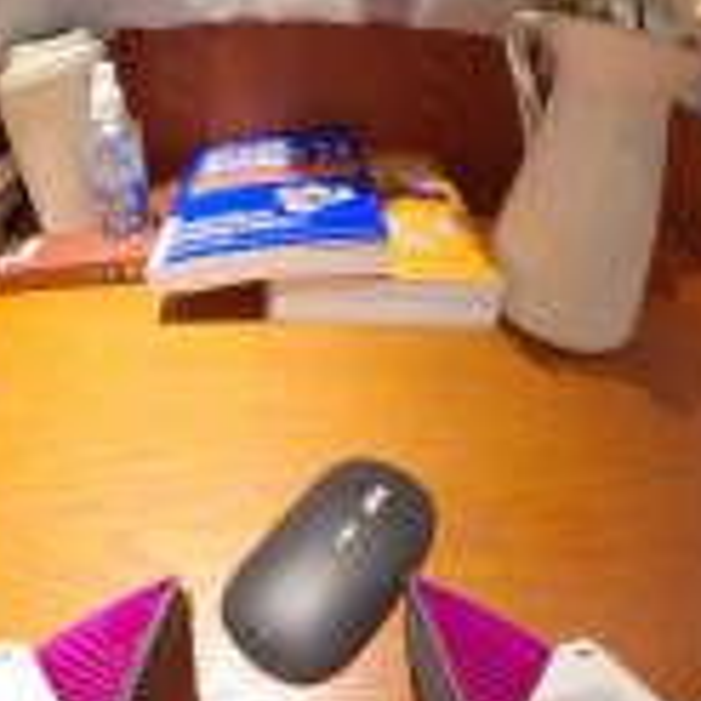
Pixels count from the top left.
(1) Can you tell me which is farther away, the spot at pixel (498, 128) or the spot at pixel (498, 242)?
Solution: The spot at pixel (498, 128).
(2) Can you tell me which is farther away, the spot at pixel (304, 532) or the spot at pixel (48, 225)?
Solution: The spot at pixel (48, 225).
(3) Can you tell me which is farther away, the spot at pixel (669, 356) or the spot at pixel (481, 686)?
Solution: The spot at pixel (669, 356).
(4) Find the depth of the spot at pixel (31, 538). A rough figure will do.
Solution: 19 centimeters.
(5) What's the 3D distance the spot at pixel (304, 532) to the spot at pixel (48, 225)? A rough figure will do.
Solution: 33 centimeters.
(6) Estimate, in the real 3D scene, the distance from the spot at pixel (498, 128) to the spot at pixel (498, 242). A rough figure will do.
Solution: 19 centimeters.
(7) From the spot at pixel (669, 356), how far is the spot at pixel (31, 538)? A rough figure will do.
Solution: 44 centimeters.
